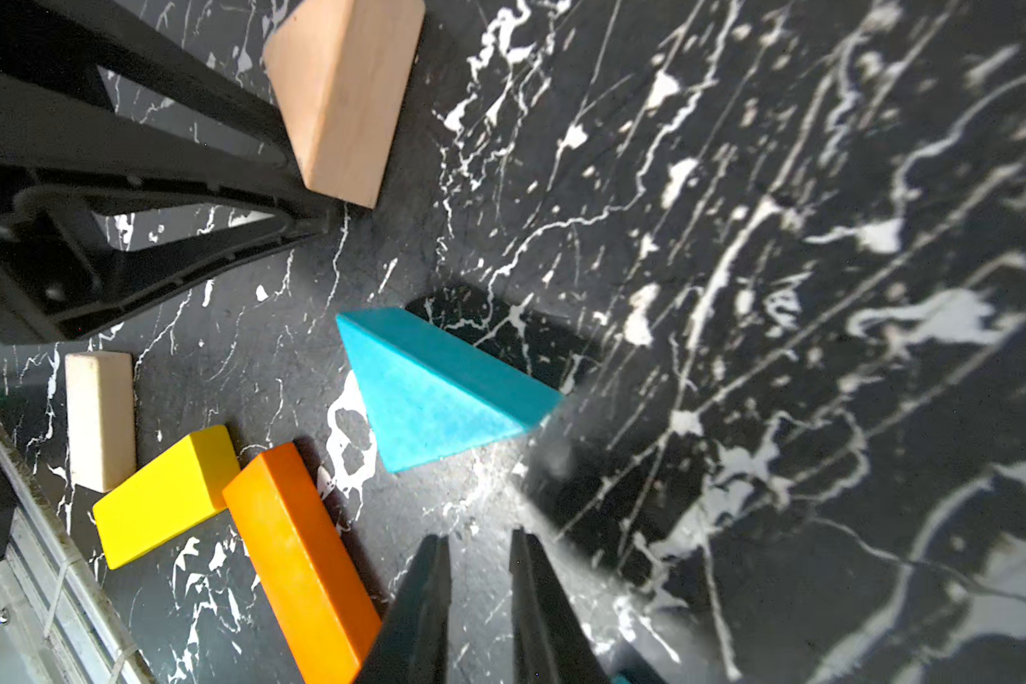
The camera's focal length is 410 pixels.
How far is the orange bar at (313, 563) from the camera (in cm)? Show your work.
Real span: about 3.2 cm
Edge pixels: (262, 587), (345, 550)
Span in the image = sqrt((345 - 262)^2 + (587 - 550)^2) = 91 px
Depth = focal length * real span / span in the image = 410 * 3.2 / 91 = 14.4 cm
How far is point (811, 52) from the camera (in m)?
0.09
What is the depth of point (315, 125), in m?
0.11
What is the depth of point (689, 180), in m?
0.10
